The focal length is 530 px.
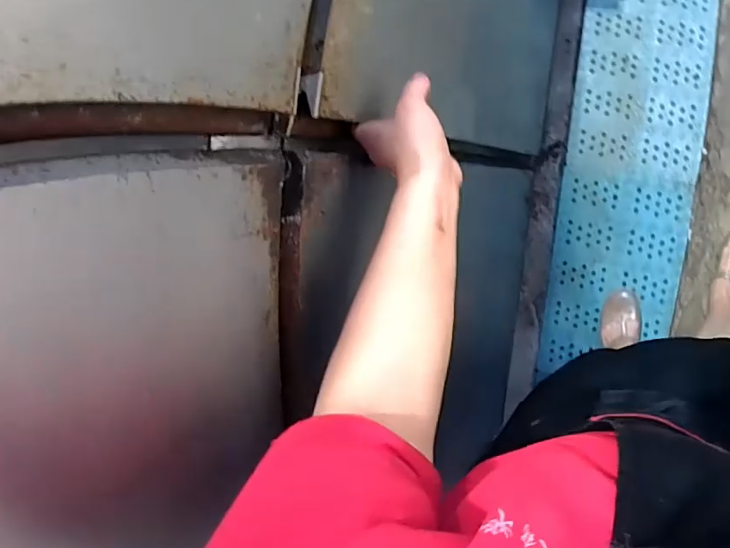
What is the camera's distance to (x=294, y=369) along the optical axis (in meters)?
0.46

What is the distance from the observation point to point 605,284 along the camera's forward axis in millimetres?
1094

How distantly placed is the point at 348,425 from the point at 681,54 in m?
1.09

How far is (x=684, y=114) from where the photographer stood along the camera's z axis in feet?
3.08

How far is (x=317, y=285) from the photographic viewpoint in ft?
1.53

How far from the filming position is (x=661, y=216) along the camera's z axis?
1008mm

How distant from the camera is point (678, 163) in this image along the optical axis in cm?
96.1

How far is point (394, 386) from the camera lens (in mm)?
335

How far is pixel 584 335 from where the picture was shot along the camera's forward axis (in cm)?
113.1

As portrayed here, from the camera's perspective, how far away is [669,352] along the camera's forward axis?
611mm

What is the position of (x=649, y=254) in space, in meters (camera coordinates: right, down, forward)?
(0.612, -0.056, 1.037)

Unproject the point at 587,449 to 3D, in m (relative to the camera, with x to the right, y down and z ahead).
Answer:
(0.102, 0.082, 0.222)

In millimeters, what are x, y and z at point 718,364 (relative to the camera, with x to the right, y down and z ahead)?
(465, 114, 582)
